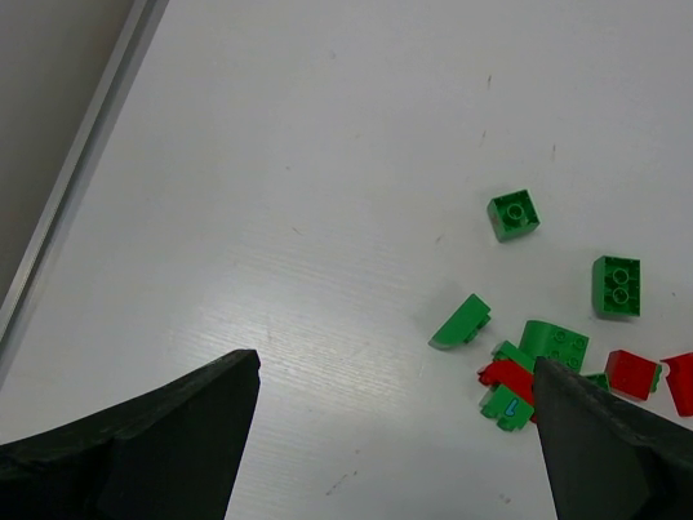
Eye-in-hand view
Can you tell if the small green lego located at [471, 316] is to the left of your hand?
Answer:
Nope.
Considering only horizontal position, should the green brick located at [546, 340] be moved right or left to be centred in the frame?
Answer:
Left.
